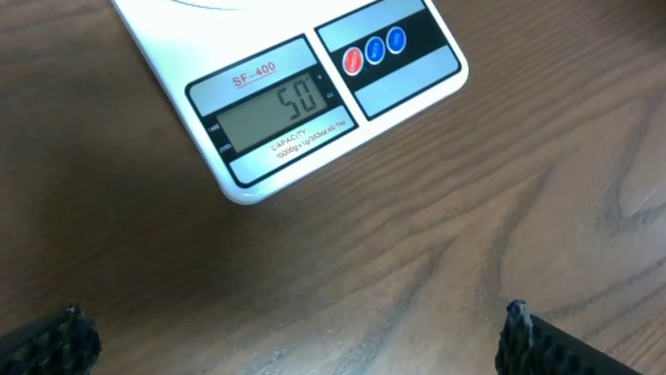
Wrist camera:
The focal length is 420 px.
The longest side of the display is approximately 5.0 centimeters.
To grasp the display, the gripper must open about 2.1 centimeters.
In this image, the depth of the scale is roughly 21.0 centimeters.
